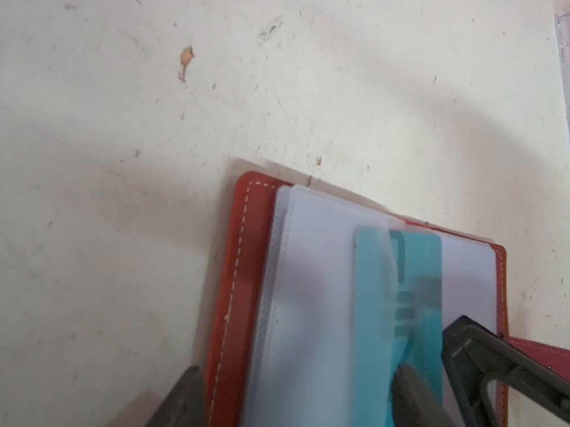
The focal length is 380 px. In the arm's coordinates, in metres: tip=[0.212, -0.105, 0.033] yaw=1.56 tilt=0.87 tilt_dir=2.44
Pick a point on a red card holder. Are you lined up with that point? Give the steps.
Red card holder: pixel (240, 285)
Going straight down, the gripper lands at: (257, 372)
Gap right in the image ≈ -0.003 m
Gap up in the image ≈ 0.023 m
Image right, in the arm's axes = (cos(yaw), sin(yaw)) = (cos(1.56), sin(1.56)) = (0.011, 1.000)
Image up, in the arm's axes = (-sin(yaw), cos(yaw)) = (-1.000, 0.011)
Move = gap right × image right + gap up × image up = -0.003 × (0.011, 1.000) + 0.023 × (-1.000, 0.011) = (-0.023, -0.003) m
New position = tip + move = (0.212, -0.105) + (-0.023, -0.003) = (0.189, -0.108) m
Length of the move = √((-0.023)² + (-0.003)²) = 0.023 m
Lined up (within 0.02 m)? 0.023 ≥ 0.02, so no
